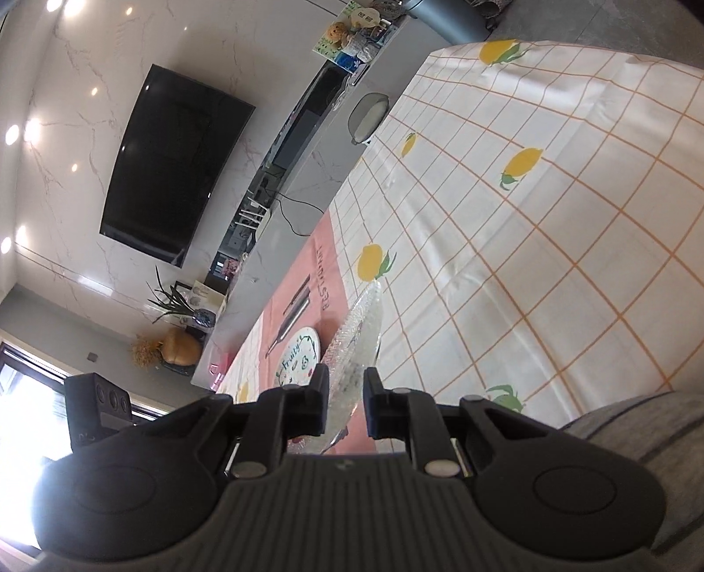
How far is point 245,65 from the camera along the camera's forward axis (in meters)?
1.428

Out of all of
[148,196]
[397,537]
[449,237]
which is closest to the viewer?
[397,537]

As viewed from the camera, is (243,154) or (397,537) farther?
(243,154)

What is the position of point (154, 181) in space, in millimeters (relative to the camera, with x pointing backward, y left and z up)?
(-1667, 1162, 692)

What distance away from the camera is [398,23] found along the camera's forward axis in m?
1.244

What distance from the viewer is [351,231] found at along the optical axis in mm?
481

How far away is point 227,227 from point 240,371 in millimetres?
1535

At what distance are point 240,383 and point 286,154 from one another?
153.5cm

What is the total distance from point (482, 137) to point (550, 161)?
0.106 meters

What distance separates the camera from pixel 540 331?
0.587ft

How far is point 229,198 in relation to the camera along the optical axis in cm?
193.0

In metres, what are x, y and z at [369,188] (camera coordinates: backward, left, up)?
(-0.491, -0.035, 0.166)

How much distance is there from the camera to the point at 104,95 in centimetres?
131.6

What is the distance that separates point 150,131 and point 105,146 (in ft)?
1.376

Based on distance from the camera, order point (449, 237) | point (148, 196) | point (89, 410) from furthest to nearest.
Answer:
point (148, 196) > point (449, 237) > point (89, 410)

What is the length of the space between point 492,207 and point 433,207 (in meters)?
0.085

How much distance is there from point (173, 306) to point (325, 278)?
2165 mm

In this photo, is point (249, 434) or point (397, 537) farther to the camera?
point (249, 434)

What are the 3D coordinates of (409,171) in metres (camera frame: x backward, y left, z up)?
(-0.398, -0.080, 0.160)

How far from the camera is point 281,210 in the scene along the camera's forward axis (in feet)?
5.842

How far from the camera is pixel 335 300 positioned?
0.449 m

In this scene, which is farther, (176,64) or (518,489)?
(176,64)

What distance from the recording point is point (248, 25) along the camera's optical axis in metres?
1.280
